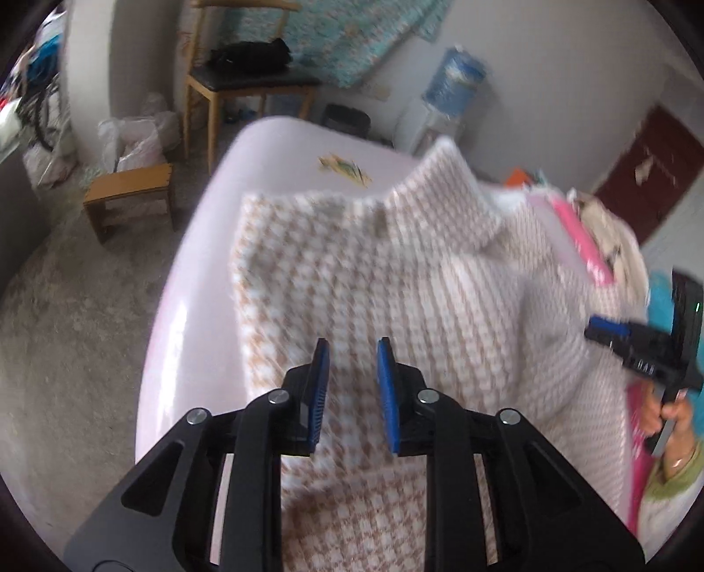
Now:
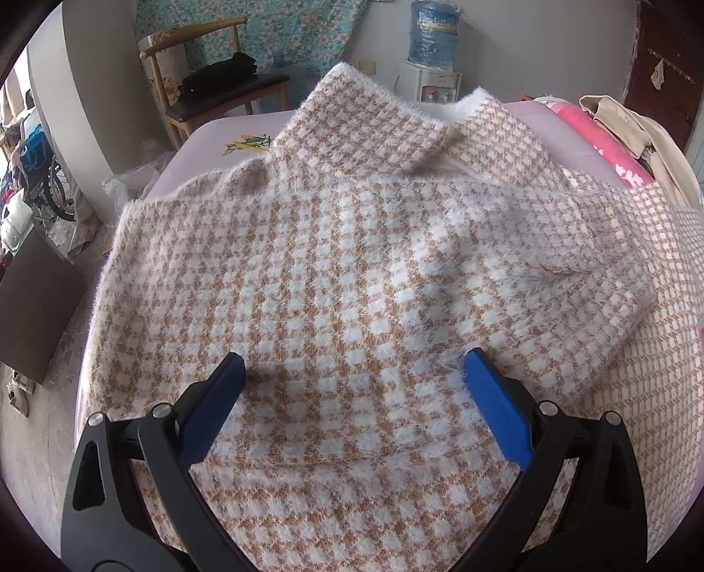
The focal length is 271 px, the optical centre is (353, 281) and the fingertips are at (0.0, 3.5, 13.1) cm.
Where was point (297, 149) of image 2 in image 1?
[414, 208]
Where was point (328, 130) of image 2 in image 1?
[437, 201]
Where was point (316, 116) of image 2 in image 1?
[432, 186]
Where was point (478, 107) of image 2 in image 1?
[517, 208]
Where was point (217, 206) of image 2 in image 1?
[370, 246]
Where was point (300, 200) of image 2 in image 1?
[429, 263]
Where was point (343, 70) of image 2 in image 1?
[452, 150]
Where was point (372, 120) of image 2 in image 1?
[463, 202]
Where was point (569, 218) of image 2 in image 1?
[559, 303]
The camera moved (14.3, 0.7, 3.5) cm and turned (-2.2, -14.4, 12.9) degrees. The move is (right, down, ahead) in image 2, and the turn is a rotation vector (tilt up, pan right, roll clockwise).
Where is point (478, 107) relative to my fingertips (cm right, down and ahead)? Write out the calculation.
Match in image 1: (517, 208)
Lens distortion: too large to triangulate
Estimated depth ≈ 21.4 cm
Right of the camera ≈ 12.8 cm
Down from the camera ≈ -17.8 cm
Offset = (right, down, depth) − fingertips = (12.8, -17.8, 21.4) − (0.0, 3.5, 13.1) = (12.8, -21.3, 8.3) cm
Between the fingers? no
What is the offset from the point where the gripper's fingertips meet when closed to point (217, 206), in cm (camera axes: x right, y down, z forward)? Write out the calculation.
Match in image 1: (370, 246)
Lens distortion: too large to triangulate
Estimated depth ≈ 15.7 cm
Right of the camera ≈ -8.9 cm
Down from the camera ≈ -4.9 cm
Offset = (right, down, depth) − fingertips = (-8.9, -4.9, 15.7) − (0.0, 3.5, 13.1) = (-8.9, -8.4, 2.6) cm
Between the fingers? no
